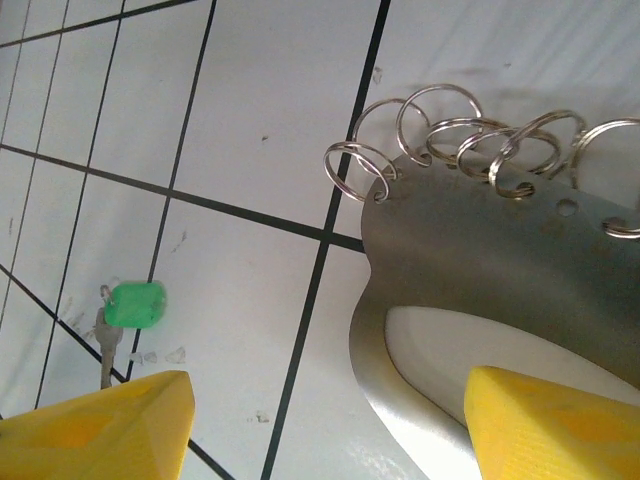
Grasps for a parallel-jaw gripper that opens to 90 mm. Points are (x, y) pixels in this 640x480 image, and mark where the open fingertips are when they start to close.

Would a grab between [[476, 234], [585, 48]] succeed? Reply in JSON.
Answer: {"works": false, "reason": "slips"}

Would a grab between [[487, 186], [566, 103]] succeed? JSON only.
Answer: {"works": false, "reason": "slips"}

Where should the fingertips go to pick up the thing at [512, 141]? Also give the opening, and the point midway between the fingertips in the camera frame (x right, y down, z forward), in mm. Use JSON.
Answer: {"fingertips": [[488, 117], [567, 179]], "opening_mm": 26, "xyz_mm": [52, -24, 98]}

